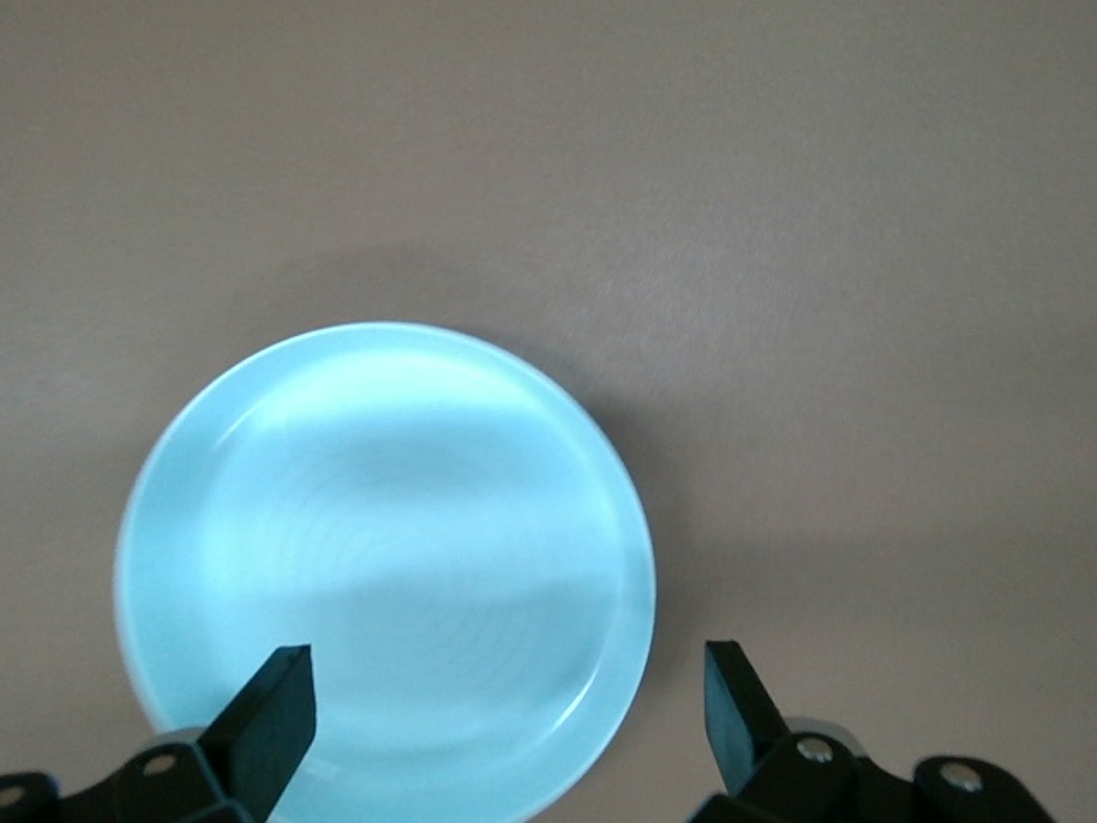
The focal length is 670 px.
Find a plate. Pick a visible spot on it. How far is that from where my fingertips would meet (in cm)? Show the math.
Where the fingertips would meet: pixel (509, 655), depth ≈ 16.4 cm
Plate: pixel (383, 496), depth ≈ 24.2 cm
Forward = object depth - fingertip depth = 24.2 - 16.4 = 7.8 cm
Right of the fingertips ≈ -5.1 cm
Down from the fingertips ≈ -3.0 cm
Total distance = √(forward² + right² + down²) = √(7.8² + (-5.1)² + (-3.0)²) = 9.8 cm
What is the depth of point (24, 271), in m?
0.242
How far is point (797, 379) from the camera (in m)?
0.238
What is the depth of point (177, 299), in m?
0.241
